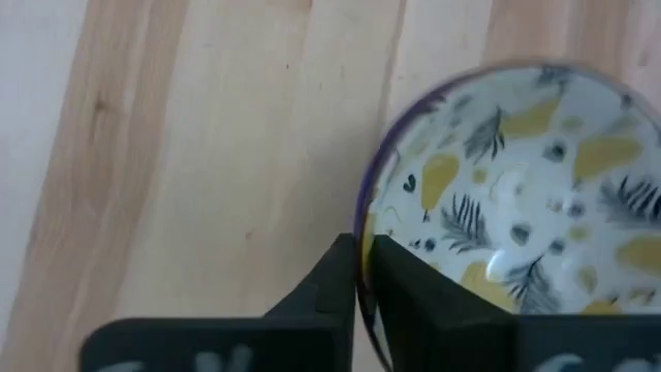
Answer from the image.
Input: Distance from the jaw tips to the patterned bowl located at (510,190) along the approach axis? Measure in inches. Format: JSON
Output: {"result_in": 1.0}
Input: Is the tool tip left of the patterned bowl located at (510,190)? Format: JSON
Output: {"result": true}
